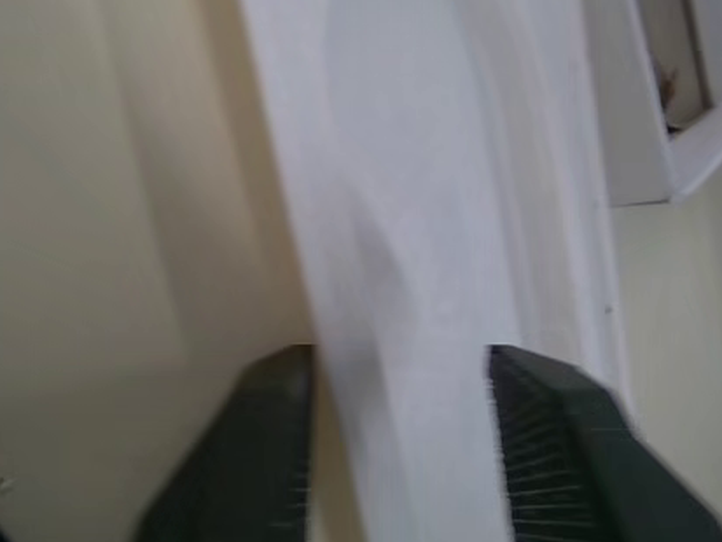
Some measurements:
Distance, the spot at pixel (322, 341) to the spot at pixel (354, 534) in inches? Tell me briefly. 1.2 inches
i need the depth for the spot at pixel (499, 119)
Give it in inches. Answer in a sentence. The camera is 5.8 inches from the spot at pixel (499, 119).
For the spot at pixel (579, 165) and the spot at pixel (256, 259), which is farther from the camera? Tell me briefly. The spot at pixel (579, 165).
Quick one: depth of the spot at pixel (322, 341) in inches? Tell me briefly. 4.0 inches, roughly.
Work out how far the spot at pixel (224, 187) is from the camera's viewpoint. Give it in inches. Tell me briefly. 3.9 inches or so.
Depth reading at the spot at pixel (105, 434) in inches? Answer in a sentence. The spot at pixel (105, 434) sits about 3.3 inches away.
